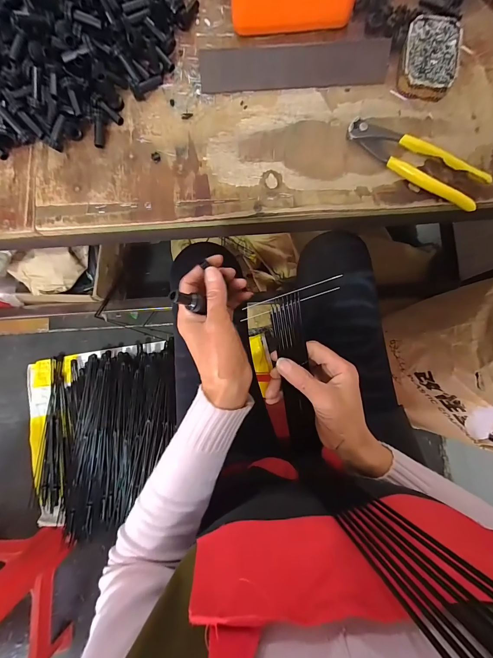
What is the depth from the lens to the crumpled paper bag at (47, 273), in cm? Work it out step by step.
Opposite edges: (7, 271), (87, 266)
True span parallel to the image plane ≈ 22.6 cm
Span in pixels = sqrt((87 - 7)^2 + (271 - 266)^2) = 80 px
Focal length ≈ 300 px
Distance = focal length * true span / span in pixels = 300 * 22.6 / 80 = 84.8 cm
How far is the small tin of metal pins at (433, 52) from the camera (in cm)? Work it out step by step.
Opposite edges: (440, 14), (422, 100)
True span parallel to the image plane ≈ 10.1 cm
Span in pixels = sqrt((440 - 422)^2 + (100 - 14)^2) = 88 px
Distance = focal length * true span / span in pixels = 300 * 10.1 / 88 = 34.4 cm
